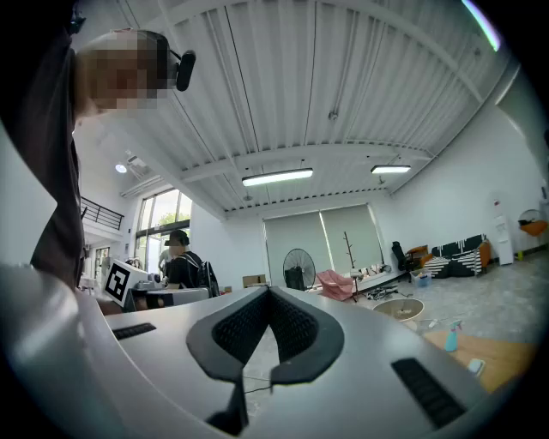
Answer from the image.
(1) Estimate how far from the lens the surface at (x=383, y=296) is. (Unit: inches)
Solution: 79.7 in.
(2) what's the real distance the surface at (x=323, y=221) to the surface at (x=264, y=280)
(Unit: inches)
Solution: 91.4 in.
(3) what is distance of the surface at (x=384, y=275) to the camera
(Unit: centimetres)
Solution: 274.1 cm.
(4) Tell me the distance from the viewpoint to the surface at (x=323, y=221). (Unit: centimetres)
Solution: 363.1 cm.
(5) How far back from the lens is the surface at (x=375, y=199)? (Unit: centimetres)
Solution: 345.8 cm.
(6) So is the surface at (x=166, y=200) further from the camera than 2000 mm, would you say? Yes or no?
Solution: Yes.
